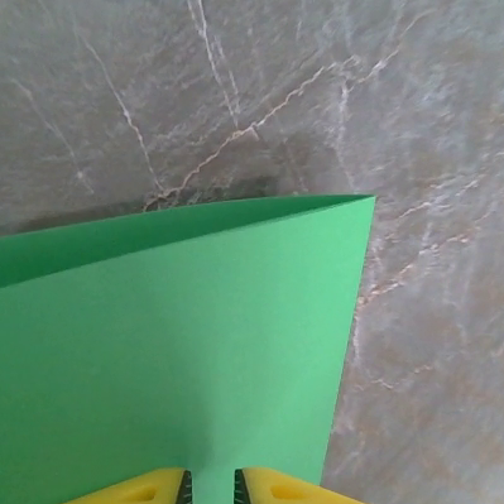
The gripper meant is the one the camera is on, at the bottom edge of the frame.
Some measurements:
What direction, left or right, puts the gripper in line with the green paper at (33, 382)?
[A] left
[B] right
A

